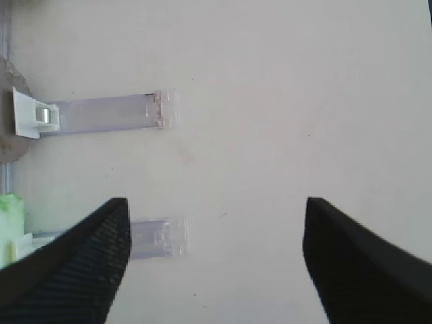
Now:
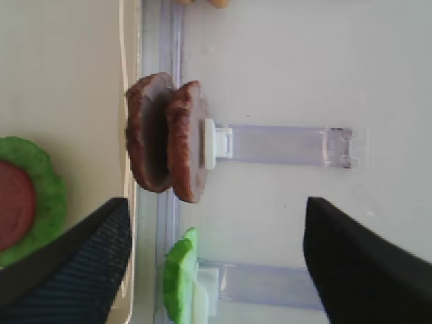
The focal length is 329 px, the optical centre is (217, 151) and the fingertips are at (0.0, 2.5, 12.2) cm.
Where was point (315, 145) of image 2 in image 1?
[133, 111]
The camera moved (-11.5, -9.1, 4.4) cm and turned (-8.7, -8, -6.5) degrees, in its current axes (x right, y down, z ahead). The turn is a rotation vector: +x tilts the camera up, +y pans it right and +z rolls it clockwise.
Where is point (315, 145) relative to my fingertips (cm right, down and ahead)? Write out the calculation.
Same point in image 1: (133, 111)
Lens distortion: small
Corrected for the turn = (133, 111) rotated by (8.7, 8, 6.5) degrees = (187, 54)
Shift in x = 187 - 315 = -128 px
Pixels from centre = 187 - 217 = -30 px
Depth = (focal length * move right - pixels from centre * move ahead) / shift = (329 * (-11.5) - (-30) * 4.4) / (-128) = (-3783.5 - (-132)) / (-128) = -3651.5 / (-128) = 28.5 cm
Right of the camera = (x - centre x) * depth / focal length = (315 - 217) * 28.5 / 329 = 8.5 cm
Down from the camera = (y - centre y) * depth / focal length = (145 - 151) * 28.5 / 329 = -0.5 cm
From the fingertips = (right, down, depth) - fingertips = (8.5, -0.5, 28.5) - (0.0, 2.5, 12.2) = (8.5, -3.0, 16.3) cm
Between the fingers? no
